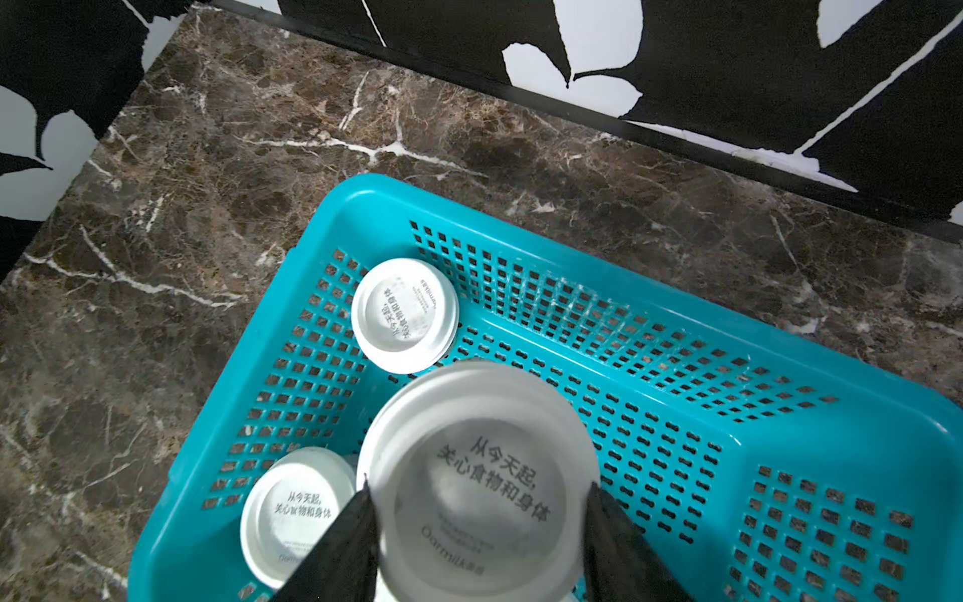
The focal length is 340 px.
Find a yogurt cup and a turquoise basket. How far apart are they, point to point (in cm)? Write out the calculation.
Yogurt cup: pixel (406, 299), depth ≈ 22.5 cm
Turquoise basket: pixel (780, 460), depth ≈ 21.4 cm
Offset in the image plane ≈ 25.8 cm
Depth offset = 22.5 − 21.4 = 1.1 cm
Distance = √(offset in the image plane² + depth offset²) = √(25.8² + 1.1²) = 25.8 cm
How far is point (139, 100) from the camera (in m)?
0.405
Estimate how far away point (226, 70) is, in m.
0.397
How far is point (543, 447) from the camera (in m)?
0.092
